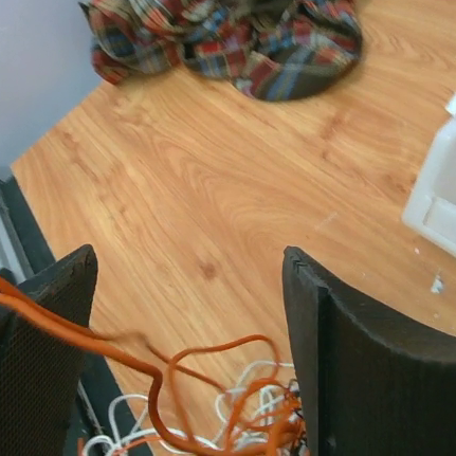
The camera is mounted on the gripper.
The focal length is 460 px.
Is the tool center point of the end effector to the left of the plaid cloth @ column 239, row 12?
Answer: yes
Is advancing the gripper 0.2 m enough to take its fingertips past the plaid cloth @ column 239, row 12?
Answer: no
